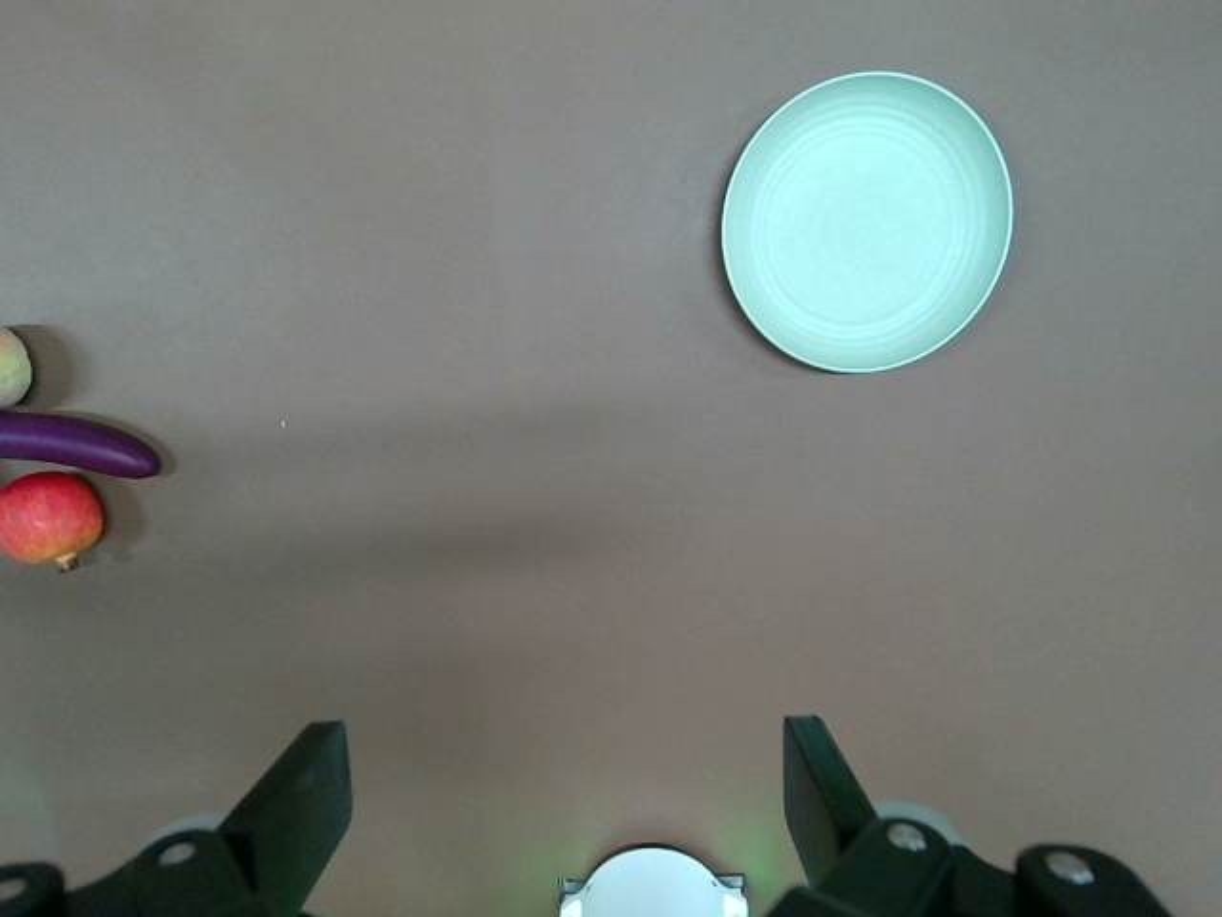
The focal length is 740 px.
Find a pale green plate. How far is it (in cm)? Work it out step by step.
Position in the image: (867, 218)
Edge pixels: (867, 73), (867, 371)
Apparent span = 371 − 73 = 298 px
True span ≈ 22.4 cm
Depth = focal length × true span / apparent span = 740 × 22.4 / 298 = 55.6 cm
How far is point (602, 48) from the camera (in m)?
0.567
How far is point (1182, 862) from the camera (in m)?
0.703
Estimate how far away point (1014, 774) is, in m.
0.691
